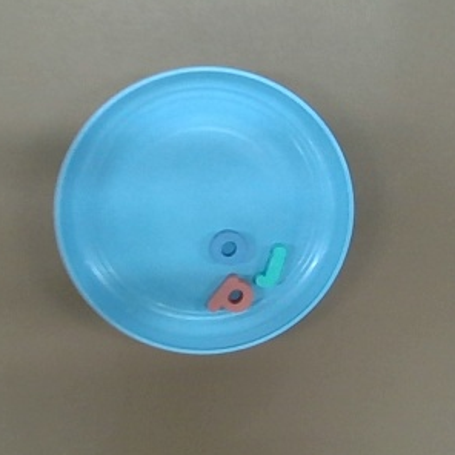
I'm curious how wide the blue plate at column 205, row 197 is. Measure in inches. 7.7 inches
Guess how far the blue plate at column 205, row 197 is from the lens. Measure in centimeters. 41.0 centimeters
